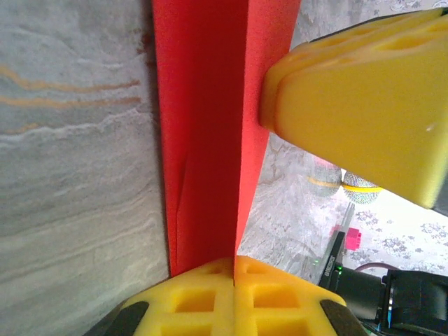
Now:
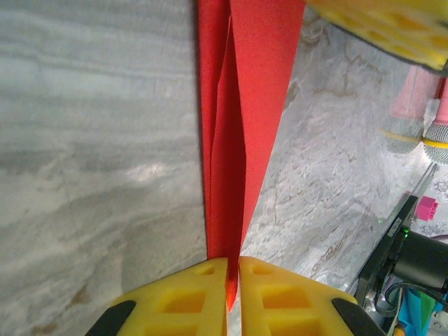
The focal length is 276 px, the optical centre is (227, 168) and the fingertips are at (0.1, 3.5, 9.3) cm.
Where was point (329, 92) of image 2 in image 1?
[260, 184]
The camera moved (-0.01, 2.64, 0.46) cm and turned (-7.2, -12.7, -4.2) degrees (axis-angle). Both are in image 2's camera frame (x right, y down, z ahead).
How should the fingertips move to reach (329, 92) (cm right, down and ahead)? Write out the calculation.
Same point in image 1: (260, 184)
Lens distortion: small
Without the rotation = (260, 184) rotated by (7.2, 12.7, 4.2) degrees = (325, 154)
Parallax in y = 154 − 92 = 62 px
Pixels from centre = 154 − 168 = -14 px
Depth = (focal length × move down − pixels from centre × move ahead) / parallax = (276 × 2.64 − (-14) × 0.46) / 62 = (728.64 − (-6.44)) / 62 = 735.08 / 62 = 11.9 cm
Right of the camera = (x − centre x) × depth / focal length = (329 − 227) × 11.9 / 276 = 4.4 cm
Down from the camera = (y − centre y) × depth / focal length = (92 − 168) × 11.9 / 276 = -3.3 cm
From the fingertips = (right, down, depth) − fingertips = (4.4, -3.3, 11.9) − (0.1, 3.5, 9.3) = (4.3, -6.8, 2.6) cm
Between the fingers? no
